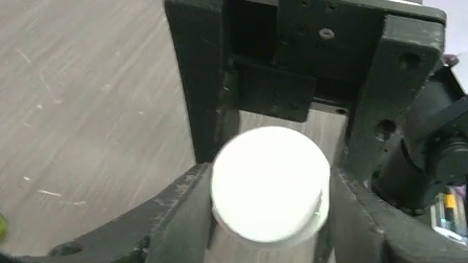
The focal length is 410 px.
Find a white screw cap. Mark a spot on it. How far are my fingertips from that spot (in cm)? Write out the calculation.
Where the fingertips would meet: pixel (268, 174), depth ≈ 14.9 cm
White screw cap: pixel (271, 173), depth ≈ 13.5 cm
Forward = object depth − fingertip depth = 13.5 − 14.9 = -1.4 cm
Right of the fingertips ≈ 0.1 cm
Down from the fingertips ≈ -0.2 cm
Straight-line distance = √(forward² + right² + down²) = √((-1.4)² + 0.1² + (-0.2)²) = 1.4 cm
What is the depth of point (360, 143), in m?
0.169
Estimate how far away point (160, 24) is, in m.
0.542
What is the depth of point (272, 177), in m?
0.134
